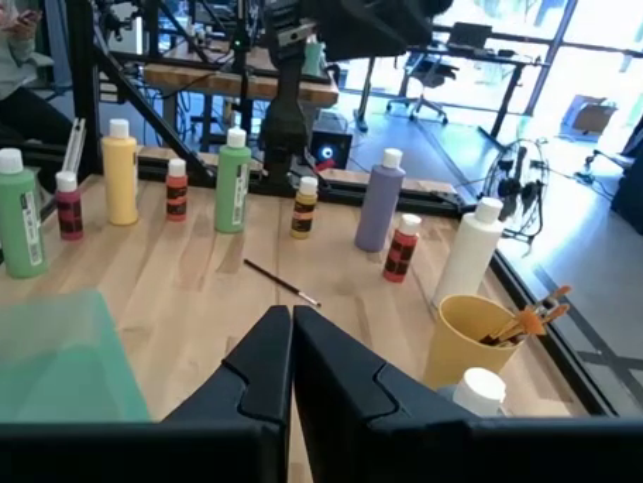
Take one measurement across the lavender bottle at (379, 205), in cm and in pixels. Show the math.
Actual size ≈ 16.3 cm
Opposite edges: (368, 250), (394, 149)
Apparent size = √((394 - 368)² + (250 - 149)²) = 104 px
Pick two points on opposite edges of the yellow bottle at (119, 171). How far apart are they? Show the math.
Actual size ≈ 16.3 cm
Opposite edges: (118, 119), (121, 225)
Apparent size = √((121 - 118)² + (225 - 119)²) = 106 px
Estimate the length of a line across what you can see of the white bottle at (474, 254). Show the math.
Actual size ≈ 4.5 cm
Opposite edges: (453, 247), (488, 260)
Apparent size = √((488 - 453)² + (260 - 247)²) = 37 px
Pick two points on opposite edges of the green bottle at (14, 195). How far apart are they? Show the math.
Actual size ≈ 16.6 cm
Opposite edges: (6, 148), (28, 277)
Apparent size = √((28 - 6)² + (277 - 148)²) = 131 px
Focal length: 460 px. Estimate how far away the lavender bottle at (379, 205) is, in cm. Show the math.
Distance = focal length · actual size / apparent size = 460 · 16.3 / 104 = 72.1 cm
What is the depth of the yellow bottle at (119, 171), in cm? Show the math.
Distance = focal length · actual size / apparent size = 460 · 16.3 / 106 = 70.7 cm
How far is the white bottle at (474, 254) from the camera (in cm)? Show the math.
Distance = focal length · actual size / apparent size = 460 · 4.5 / 37 = 55.9 cm
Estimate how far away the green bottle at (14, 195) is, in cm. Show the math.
Distance = focal length · actual size / apparent size = 460 · 16.6 / 131 = 58.3 cm
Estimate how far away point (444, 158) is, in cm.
359.8
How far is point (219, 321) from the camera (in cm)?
56.4
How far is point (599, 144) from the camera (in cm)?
417.4
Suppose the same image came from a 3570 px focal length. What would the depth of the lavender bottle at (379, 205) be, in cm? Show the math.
Distance = focal length · actual size / apparent size = 3570 · 16.3 / 104 = 559.5 cm
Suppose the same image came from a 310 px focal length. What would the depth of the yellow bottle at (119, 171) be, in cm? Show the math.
Distance = focal length · actual size / apparent size = 310 · 16.3 / 106 = 47.7 cm
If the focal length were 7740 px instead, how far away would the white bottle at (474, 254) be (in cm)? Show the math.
Distance = focal length · actual size / apparent size = 7740 · 4.5 / 37 = 941.4 cm
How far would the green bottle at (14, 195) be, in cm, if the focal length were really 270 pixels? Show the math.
Distance = focal length · actual size / apparent size = 270 · 16.6 / 131 = 34.2 cm
